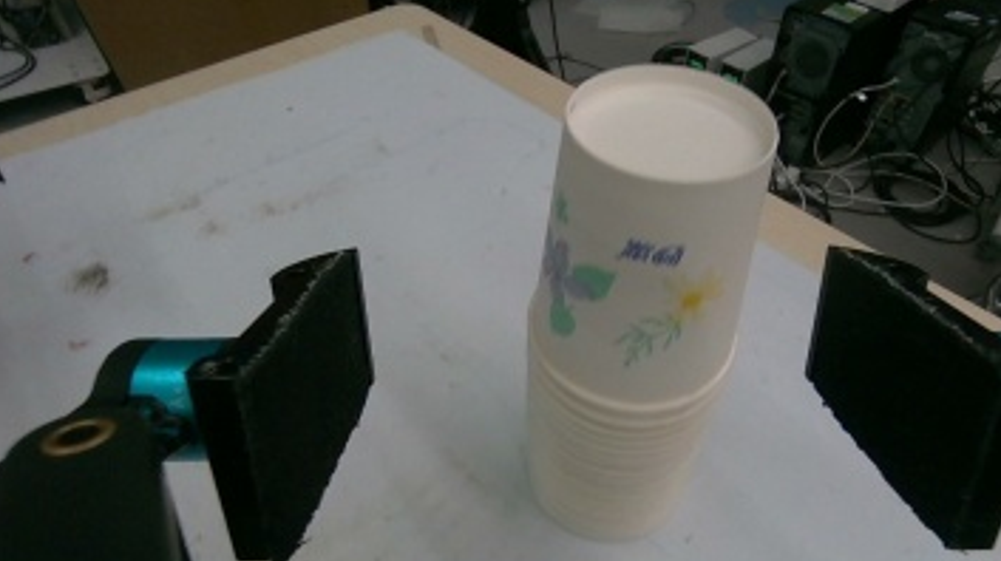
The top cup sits 15.4 cm from the camera.
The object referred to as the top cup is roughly 9.7 cm long.
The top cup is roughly 5.4 cm across.
